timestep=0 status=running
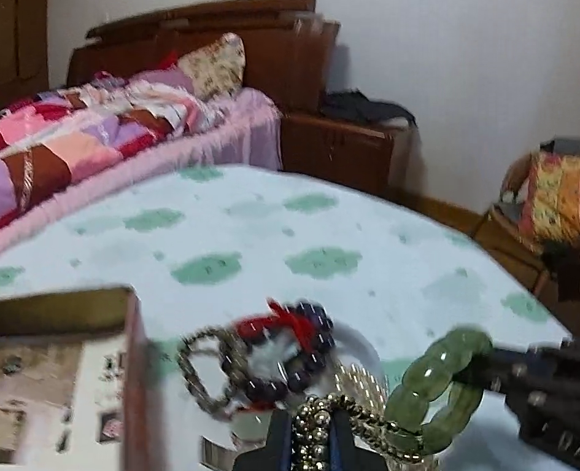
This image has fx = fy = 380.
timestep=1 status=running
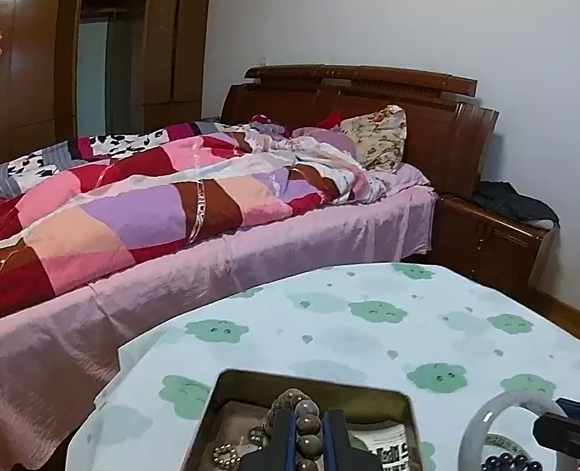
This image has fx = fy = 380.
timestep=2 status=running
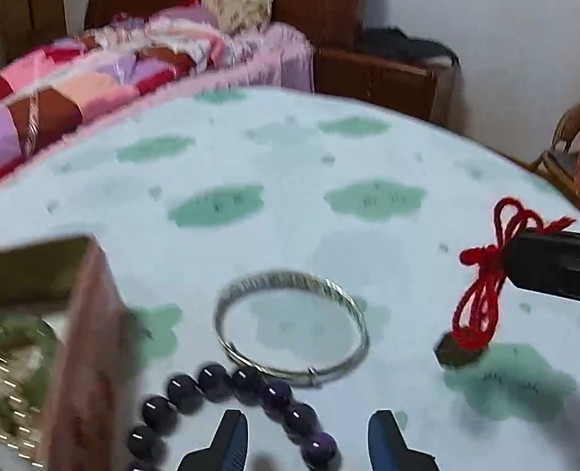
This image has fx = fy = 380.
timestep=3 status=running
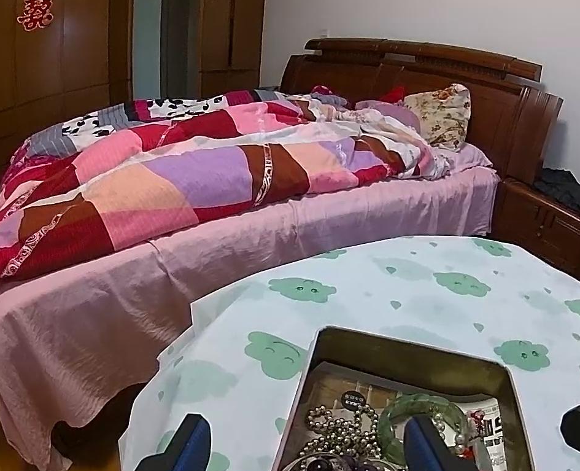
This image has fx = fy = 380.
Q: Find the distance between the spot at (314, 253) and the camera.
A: 3 ft.
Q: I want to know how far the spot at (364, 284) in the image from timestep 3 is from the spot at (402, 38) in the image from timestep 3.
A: 8 ft.
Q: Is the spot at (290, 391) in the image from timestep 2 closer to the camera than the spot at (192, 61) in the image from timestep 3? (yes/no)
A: Yes.
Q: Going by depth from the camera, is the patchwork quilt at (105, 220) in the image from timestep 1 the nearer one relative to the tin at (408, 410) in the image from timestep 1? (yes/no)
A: No.
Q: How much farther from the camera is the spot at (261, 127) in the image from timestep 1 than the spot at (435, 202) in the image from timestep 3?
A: 3 ft.
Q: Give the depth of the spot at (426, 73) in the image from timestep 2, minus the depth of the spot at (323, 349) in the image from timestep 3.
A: 3 ft.
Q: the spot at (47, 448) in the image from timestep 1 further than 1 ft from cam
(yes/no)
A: Yes.
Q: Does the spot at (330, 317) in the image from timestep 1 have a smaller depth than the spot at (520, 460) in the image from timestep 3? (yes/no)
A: No.
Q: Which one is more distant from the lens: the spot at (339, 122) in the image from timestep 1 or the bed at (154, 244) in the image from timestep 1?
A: The spot at (339, 122) in the image from timestep 1.
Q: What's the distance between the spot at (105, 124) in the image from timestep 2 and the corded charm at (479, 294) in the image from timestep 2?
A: 3 ft.
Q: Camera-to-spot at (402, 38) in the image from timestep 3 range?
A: 7 ft.
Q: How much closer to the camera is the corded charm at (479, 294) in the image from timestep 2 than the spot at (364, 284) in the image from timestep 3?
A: 1 ft.
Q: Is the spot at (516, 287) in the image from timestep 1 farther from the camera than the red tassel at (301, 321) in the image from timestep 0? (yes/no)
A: Yes.
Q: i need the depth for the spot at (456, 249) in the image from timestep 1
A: 5 ft.
